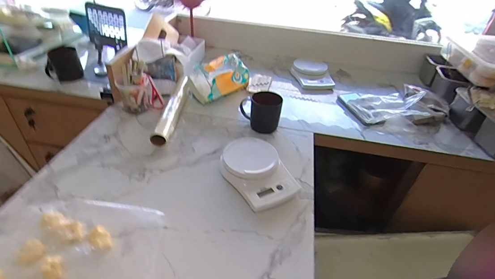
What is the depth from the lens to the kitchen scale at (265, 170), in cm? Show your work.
Opposite edges: (234, 140), (277, 205)
True span across the view ≈ 18.0 cm
Apparent span = √((277 - 234)² + (205 - 140)²) = 78 px
Focal length ≈ 290 px
Distance from the camera = focal length · true span / apparent span = 290 · 18.0 / 78 = 66.9 cm
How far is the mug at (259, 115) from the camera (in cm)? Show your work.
Opposite edges: (240, 109), (281, 109)
True span across the view ≈ 11.6 cm
Apparent span = 281 - 240 = 41 px
Distance from the camera = focal length · true span / apparent span = 290 · 11.6 / 41 = 82.0 cm
